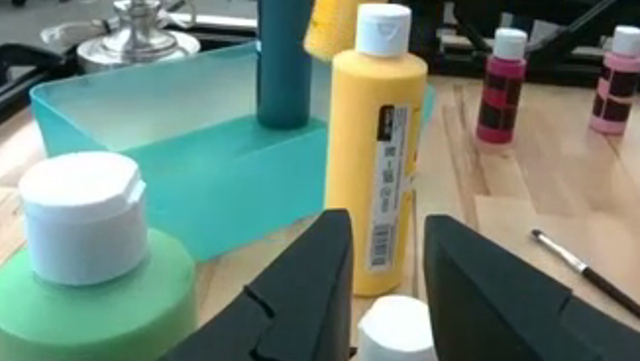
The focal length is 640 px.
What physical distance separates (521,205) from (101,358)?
395 mm

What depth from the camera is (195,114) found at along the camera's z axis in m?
0.55

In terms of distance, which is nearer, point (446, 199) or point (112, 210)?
point (112, 210)

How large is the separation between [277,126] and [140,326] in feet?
1.43

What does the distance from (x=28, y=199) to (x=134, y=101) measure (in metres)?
0.39

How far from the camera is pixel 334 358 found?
78 millimetres

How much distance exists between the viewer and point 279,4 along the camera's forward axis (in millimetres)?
510

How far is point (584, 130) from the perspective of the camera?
0.60 meters

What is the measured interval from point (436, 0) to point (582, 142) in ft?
0.79

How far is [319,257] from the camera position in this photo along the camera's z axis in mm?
87

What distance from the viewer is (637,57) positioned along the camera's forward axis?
1.884ft

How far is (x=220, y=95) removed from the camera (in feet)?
1.85

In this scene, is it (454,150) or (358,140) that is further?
(454,150)

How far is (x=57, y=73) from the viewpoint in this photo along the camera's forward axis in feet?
2.07

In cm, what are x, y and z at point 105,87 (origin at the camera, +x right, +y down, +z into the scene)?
(-16.7, -7.3, 49.3)

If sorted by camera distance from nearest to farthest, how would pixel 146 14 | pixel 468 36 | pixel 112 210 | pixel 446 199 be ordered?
pixel 112 210 → pixel 446 199 → pixel 146 14 → pixel 468 36

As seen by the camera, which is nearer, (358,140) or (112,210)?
(112,210)

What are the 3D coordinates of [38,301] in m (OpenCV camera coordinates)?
(-0.062, 0.026, 0.144)

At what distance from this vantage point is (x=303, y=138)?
1.348 feet

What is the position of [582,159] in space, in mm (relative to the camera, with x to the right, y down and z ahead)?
(228, -18, 547)

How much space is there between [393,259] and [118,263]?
24.0 centimetres

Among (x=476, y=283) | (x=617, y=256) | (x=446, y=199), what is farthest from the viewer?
(x=446, y=199)

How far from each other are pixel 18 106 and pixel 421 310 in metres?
0.50
